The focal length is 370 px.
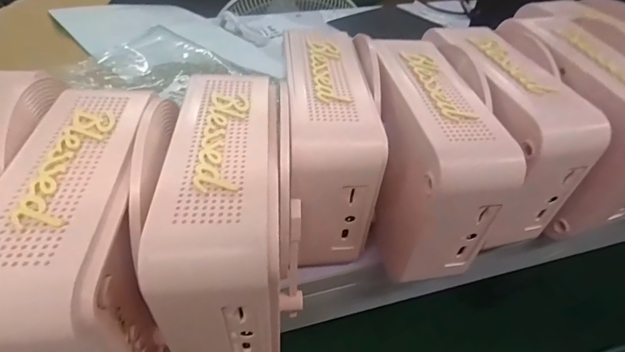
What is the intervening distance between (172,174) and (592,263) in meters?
0.795

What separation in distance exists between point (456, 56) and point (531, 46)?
54 mm

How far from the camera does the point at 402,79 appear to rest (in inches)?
7.70

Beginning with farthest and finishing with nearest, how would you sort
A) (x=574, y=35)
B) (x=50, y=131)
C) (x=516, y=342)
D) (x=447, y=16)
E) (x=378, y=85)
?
(x=516, y=342)
(x=447, y=16)
(x=574, y=35)
(x=378, y=85)
(x=50, y=131)

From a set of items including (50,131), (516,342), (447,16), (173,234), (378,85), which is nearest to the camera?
(173,234)

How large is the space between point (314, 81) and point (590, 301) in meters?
0.777

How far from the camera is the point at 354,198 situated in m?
0.183

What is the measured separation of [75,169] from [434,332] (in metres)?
0.743

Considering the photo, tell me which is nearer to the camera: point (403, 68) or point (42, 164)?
point (42, 164)

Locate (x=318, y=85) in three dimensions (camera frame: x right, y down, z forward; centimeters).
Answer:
(0.3, -4.5, 18.6)

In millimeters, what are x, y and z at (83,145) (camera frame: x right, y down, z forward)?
(-91, -12, 149)

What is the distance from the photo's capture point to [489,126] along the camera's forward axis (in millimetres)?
170

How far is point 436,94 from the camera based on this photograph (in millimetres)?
184

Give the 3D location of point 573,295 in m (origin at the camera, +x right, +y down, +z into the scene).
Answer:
(0.500, 0.228, 0.719)

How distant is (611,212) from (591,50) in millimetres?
98

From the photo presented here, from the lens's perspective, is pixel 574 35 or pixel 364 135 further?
pixel 574 35

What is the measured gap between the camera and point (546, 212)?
8.49 inches

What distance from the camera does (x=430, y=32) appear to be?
251 mm

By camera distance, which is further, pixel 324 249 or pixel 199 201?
pixel 324 249

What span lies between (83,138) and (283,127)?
81mm

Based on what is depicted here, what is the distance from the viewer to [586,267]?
2.280 feet

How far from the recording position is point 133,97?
0.586 ft

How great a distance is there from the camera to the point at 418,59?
21.1cm
